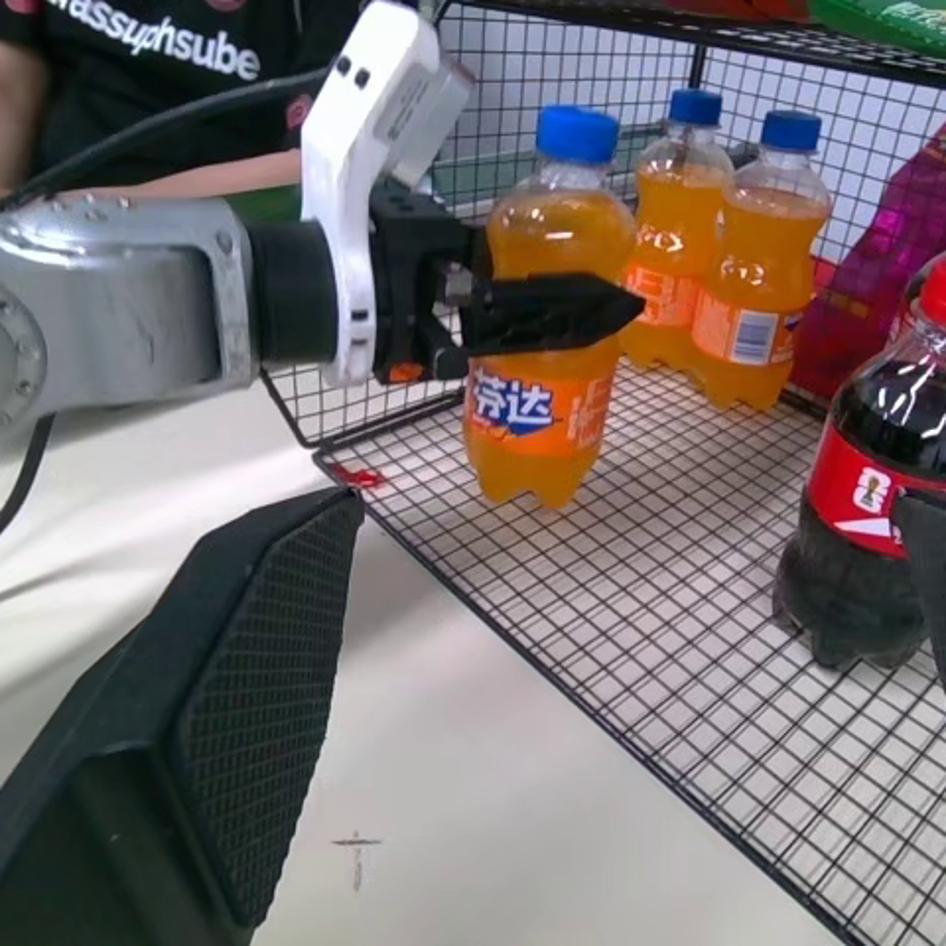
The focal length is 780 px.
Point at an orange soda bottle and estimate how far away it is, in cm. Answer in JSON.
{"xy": [757, 286], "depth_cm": 42.2}
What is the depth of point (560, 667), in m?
0.301
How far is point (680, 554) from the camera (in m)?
0.363
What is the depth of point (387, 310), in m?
0.250
